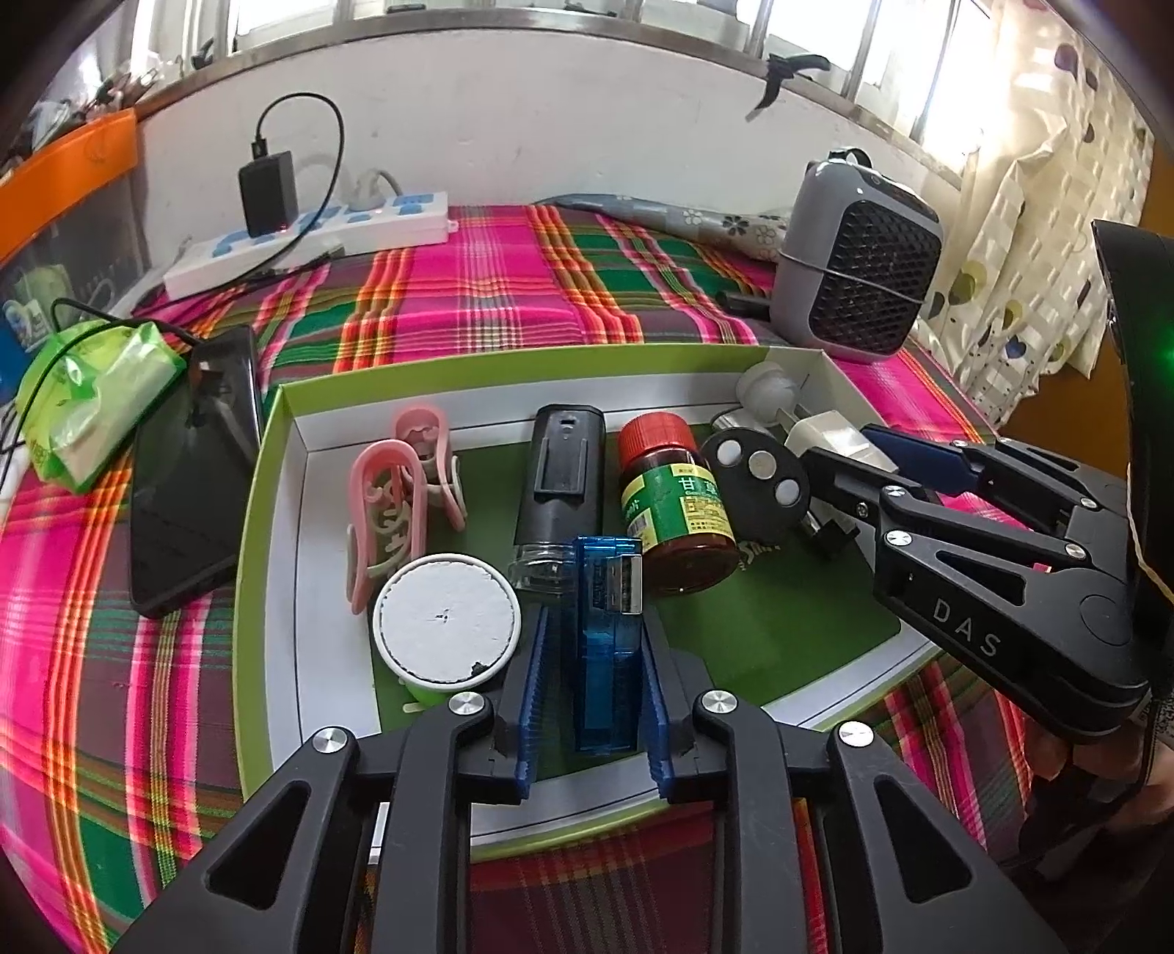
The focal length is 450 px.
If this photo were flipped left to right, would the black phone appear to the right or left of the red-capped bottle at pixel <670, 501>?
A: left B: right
B
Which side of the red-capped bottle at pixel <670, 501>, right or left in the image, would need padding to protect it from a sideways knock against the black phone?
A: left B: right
A
